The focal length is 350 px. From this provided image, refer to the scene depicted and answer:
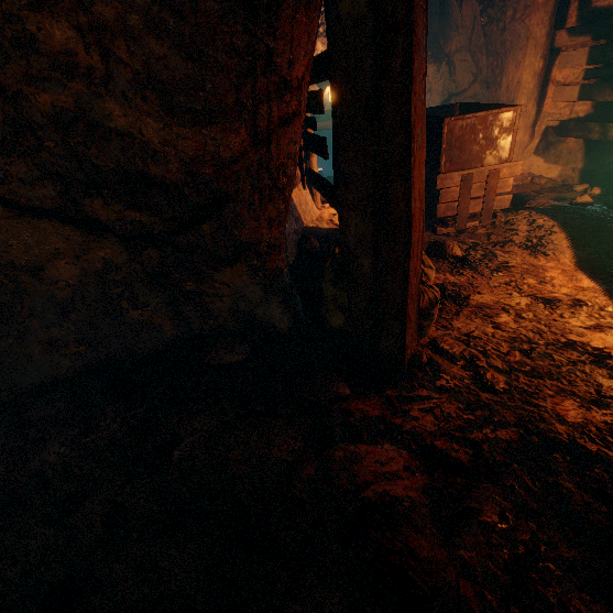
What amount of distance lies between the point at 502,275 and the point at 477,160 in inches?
73.3

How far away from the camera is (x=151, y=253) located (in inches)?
119

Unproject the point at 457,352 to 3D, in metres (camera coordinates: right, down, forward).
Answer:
(1.23, 0.38, 2.95)

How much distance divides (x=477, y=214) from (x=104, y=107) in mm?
5113

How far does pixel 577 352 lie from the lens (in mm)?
2836

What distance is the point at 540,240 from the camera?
14.9ft

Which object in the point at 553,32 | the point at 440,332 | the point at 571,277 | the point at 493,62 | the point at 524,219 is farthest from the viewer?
the point at 493,62

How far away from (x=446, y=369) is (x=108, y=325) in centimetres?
296

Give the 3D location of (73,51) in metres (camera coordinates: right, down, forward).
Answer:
(-1.38, -1.51, 1.99)

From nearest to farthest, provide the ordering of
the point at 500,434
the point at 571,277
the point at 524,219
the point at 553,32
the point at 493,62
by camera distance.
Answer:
the point at 500,434, the point at 571,277, the point at 524,219, the point at 553,32, the point at 493,62

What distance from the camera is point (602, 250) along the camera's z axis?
4.21m

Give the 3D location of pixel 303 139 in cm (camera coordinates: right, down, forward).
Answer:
(-6, -256, 534)

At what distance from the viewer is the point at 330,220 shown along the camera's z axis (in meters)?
6.18

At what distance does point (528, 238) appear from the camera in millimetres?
4649

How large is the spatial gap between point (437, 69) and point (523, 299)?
870cm

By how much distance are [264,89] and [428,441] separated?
264cm

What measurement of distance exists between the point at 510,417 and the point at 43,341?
370 centimetres

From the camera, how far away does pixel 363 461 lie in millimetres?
2229

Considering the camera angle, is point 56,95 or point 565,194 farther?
point 565,194

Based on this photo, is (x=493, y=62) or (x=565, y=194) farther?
(x=493, y=62)

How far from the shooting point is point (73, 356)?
3.11 metres

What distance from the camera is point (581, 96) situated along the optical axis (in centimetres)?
576

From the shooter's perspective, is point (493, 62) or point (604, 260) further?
point (493, 62)
